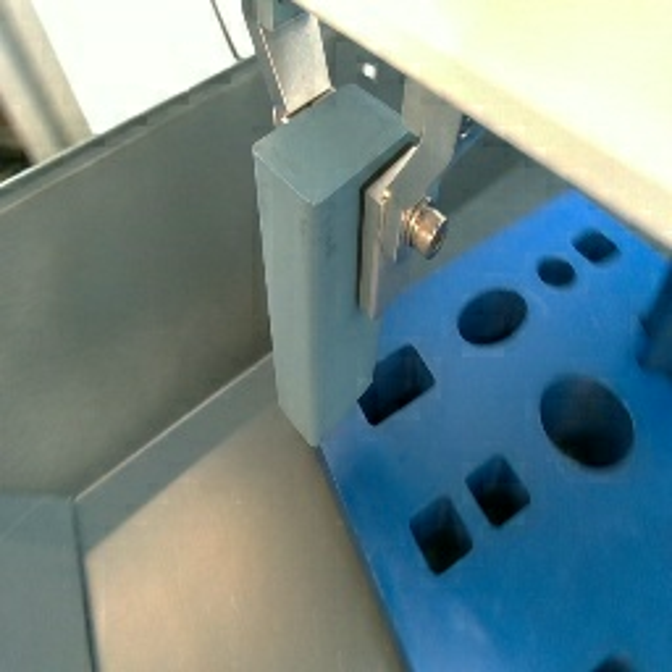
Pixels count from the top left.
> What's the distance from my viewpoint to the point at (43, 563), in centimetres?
24.4 cm
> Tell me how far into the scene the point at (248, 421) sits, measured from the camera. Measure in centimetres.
29.5 cm
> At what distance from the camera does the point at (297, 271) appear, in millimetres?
123 mm
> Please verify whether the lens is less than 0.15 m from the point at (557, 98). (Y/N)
Y
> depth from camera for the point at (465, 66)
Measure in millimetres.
68 mm
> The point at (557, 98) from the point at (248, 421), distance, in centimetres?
26.2 cm
